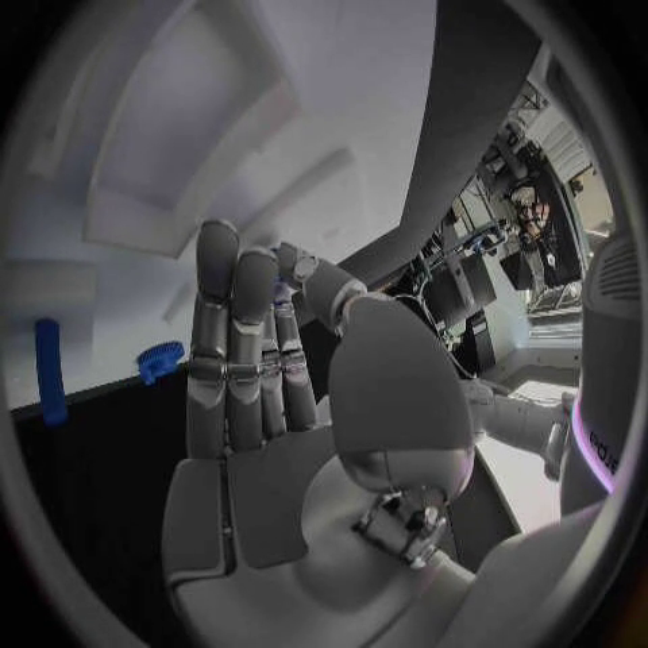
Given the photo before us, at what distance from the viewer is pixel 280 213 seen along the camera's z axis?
9.9 cm

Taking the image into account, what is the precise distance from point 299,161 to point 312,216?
4.4 cm

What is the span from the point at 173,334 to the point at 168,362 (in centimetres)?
4.6

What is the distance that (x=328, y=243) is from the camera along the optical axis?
169mm

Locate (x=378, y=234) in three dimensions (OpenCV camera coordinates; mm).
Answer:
(77, -93, 217)

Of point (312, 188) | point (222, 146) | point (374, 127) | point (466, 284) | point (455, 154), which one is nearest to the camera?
point (222, 146)

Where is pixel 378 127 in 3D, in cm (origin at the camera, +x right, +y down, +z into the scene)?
(3.1, -8.2, 7.1)

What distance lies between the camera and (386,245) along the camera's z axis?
288 mm

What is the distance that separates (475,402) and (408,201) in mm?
378

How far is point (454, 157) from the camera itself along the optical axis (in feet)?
0.387

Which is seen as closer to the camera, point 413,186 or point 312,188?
point 312,188

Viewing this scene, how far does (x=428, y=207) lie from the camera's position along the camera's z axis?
0.693ft

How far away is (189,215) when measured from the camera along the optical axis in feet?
0.214

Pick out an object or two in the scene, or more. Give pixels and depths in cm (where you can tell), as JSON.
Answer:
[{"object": "blue peg", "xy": [50, 371]}, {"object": "small blue gear", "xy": [161, 359], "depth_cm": 16.6}]

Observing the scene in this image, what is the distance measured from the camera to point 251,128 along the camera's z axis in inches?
1.91

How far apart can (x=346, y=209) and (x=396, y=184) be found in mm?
49

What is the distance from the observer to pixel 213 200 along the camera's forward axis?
67mm

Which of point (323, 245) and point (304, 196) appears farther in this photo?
point (323, 245)
